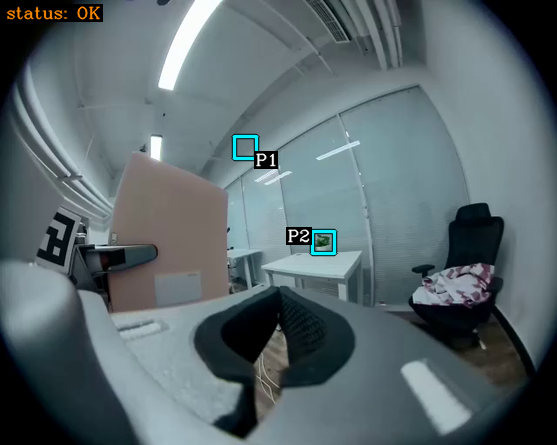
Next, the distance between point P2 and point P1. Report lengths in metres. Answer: 2.52 m
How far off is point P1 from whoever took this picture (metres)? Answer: 2.58 m
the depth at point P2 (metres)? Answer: 1.31 m
